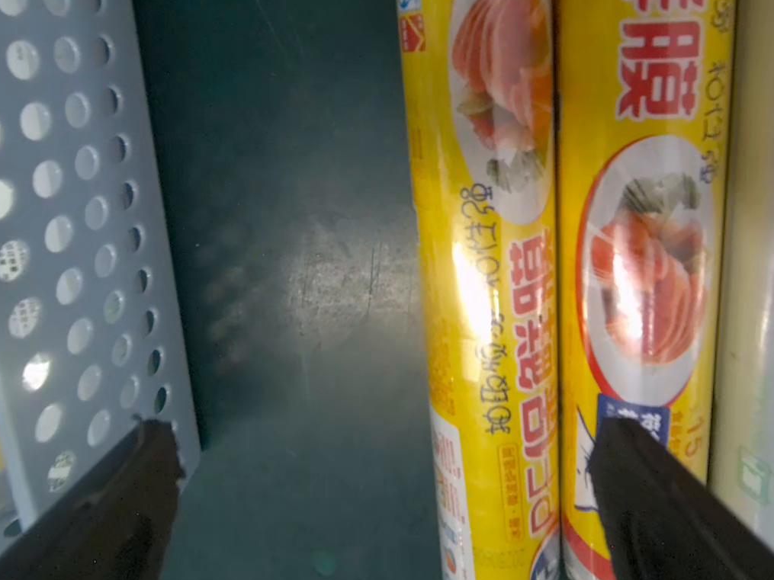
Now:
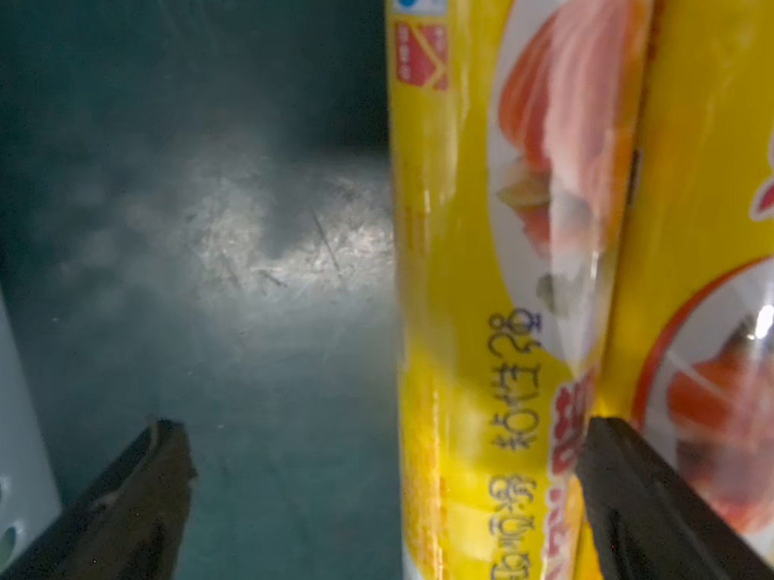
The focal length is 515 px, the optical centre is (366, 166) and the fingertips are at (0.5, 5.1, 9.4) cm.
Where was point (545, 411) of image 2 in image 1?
[503, 259]
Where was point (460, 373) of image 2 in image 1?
[448, 237]
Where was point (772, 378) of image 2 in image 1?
[650, 231]
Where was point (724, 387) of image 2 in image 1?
[621, 241]
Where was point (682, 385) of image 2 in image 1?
[598, 245]
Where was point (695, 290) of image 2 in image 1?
[595, 174]
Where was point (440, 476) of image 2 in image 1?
[442, 319]
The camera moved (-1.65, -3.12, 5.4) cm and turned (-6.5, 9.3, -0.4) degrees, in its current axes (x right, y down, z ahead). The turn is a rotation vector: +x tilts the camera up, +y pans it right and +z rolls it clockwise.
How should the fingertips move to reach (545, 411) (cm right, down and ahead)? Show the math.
Same point in image 1: (503, 259)
Lens distortion: small
Corrected for the turn = (503, 259) rotated by (6.5, -9.3, 0.4) degrees = (415, 198)
Shift in y = 198 - 411 = -213 px
Pixels from centre = 198 - 166 = 32 px
Depth = (focal length * move down - pixels from centre * move ahead) / shift = (515 * (-3.12) - 32 * 5.4) / (-213) = (-1606.8 - 172.8) / (-213) = -1779.6 / (-213) = 8.4 cm
Right of the camera ≈ 2.9 cm
Down from the camera ≈ 3.7 cm
Offset = (right, down, depth) - fingertips = (2.9, 3.7, 8.4) - (0.5, 5.1, 9.4) = (2.4, -1.4, -1.0) cm
Between the fingers? maybe
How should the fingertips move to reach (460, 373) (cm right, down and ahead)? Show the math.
Same point in image 1: (448, 237)
Lens distortion: small
Corrected for the turn = (448, 237) rotated by (6.5, -9.3, 0.4) degrees = (363, 178)
Shift in y = 178 - 373 = -195 px
Pixels from centre = 178 - 166 = 12 px
Depth = (focal length * move down - pixels from centre * move ahead) / shift = (515 * (-3.12) - 12 * 5.4) / (-195) = (-1606.8 - 64.8) / (-195) = -1671.6 / (-195) = 8.6 cm
Right of the camera ≈ 1.6 cm
Down from the camera ≈ 3.2 cm
Offset = (right, down, depth) - fingertips = (1.6, 3.2, 8.6) - (0.5, 5.1, 9.4) = (1.1, -1.9, -0.8) cm
Between the fingers? no
